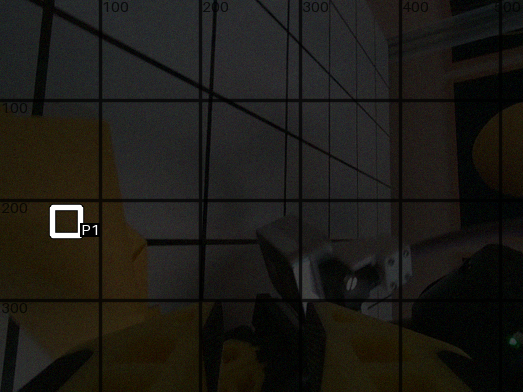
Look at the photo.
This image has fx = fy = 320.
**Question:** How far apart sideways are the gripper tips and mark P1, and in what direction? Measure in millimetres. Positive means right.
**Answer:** -84

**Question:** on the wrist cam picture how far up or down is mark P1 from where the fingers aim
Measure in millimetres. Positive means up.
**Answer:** 3

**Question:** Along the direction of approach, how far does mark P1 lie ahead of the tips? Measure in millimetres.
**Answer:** 48

